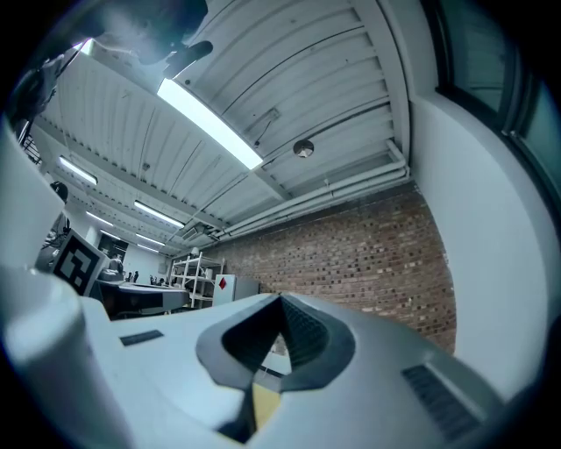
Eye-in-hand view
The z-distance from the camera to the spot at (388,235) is 1.26 meters.
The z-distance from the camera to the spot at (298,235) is 2.00 meters.
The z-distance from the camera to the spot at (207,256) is 3.55 meters.
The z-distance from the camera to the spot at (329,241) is 1.67 meters.
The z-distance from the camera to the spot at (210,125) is 0.87 meters.
